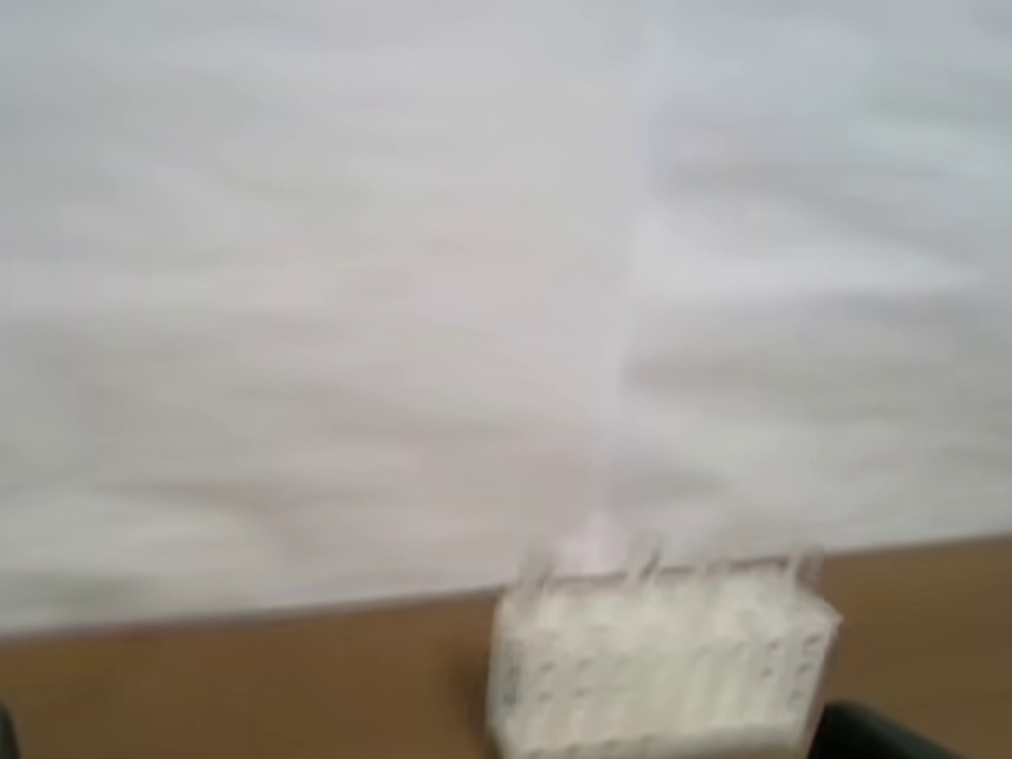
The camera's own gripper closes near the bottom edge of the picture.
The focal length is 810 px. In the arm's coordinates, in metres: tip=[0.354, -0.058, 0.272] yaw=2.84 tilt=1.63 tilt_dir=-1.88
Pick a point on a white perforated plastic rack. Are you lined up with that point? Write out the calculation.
White perforated plastic rack: at (655, 662)
Going straight down, the gripper lands: below the image
Gap right in the image ~ 0.127 m
Gap up in the image ~ 0.285 m
Image right, in the arm's axes = (cos(yaw), sin(yaw)) = (cos(2.84), sin(2.84)) = (-0.955, 0.297)
Image up, in the arm's axes = (-sin(yaw), cos(yaw)) = (-0.297, -0.955)
Move = gap right * image right + gap up * image up = 0.127 * (-0.955, 0.297) + 0.285 * (-0.297, -0.955) = (-0.206, -0.234) m
Goal = tip + move = (0.354, -0.058) + (-0.206, -0.234) = (0.148, -0.292) m
Length of the move = sqrt((-0.206)**2 + (-0.234)**2) = 0.312 m
Lined up (within 0.02 m)? 0.312 >= 0.02, so no
